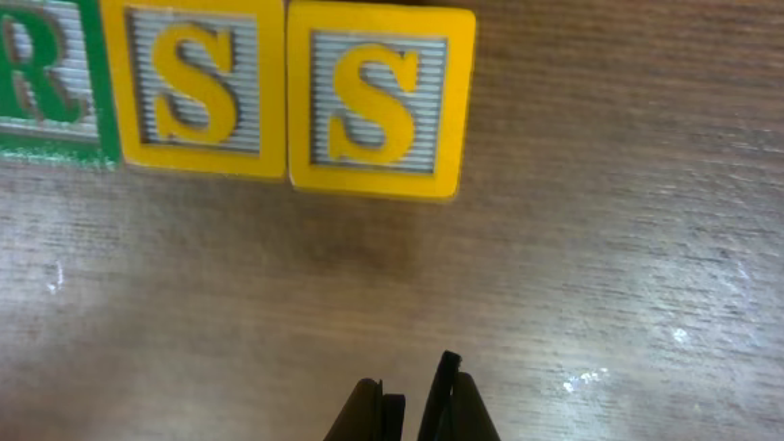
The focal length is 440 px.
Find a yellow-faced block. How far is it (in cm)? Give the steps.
Pixel: (379, 56)
Opposite edges: (287, 93), (467, 105)
Apparent span = sqrt((467 - 287)**2 + (105 - 93)**2) = 180 px
Real span ~ 3.1 cm
Depth = focal length * real span / apparent span = 440 * 3.1 / 180 = 7.6 cm
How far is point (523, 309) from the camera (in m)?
0.118
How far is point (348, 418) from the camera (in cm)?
7.1
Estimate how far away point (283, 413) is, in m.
0.137
